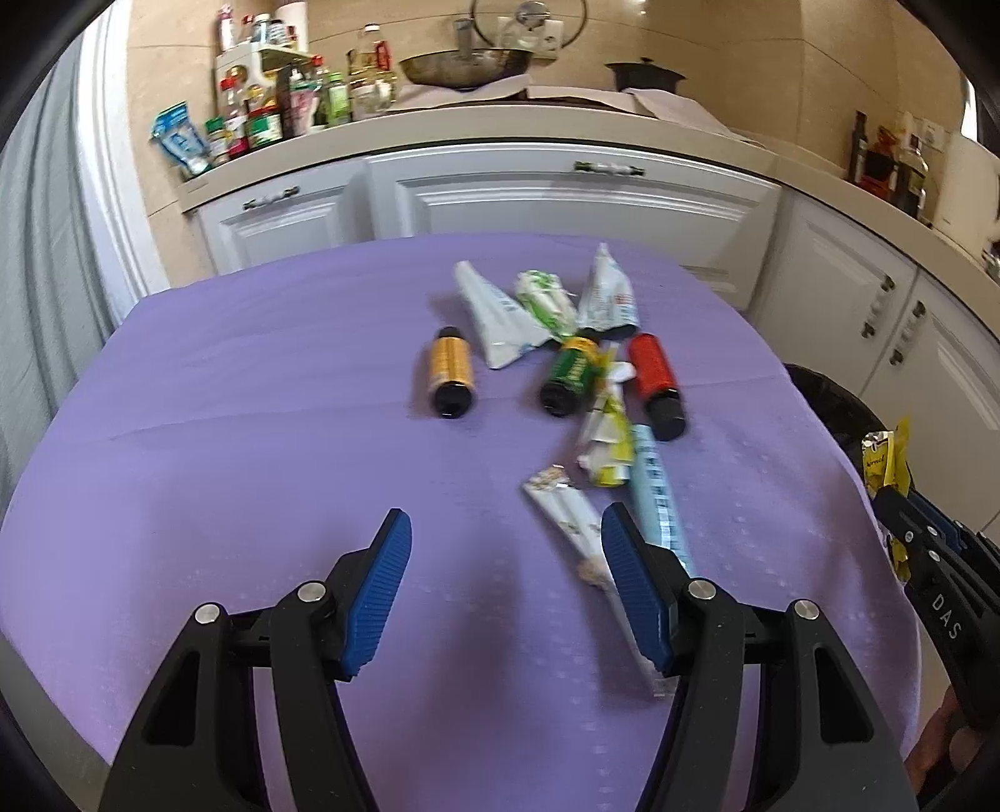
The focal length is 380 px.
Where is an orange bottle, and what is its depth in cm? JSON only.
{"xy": [452, 370], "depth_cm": 20.5}
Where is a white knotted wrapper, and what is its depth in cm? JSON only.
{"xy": [572, 522], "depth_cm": 15.4}
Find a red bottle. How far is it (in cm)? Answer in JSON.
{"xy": [655, 375], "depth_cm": 20.4}
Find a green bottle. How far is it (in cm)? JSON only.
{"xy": [570, 375], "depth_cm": 20.2}
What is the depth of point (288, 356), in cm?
25.9
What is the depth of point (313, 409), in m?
0.216
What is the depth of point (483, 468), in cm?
18.5
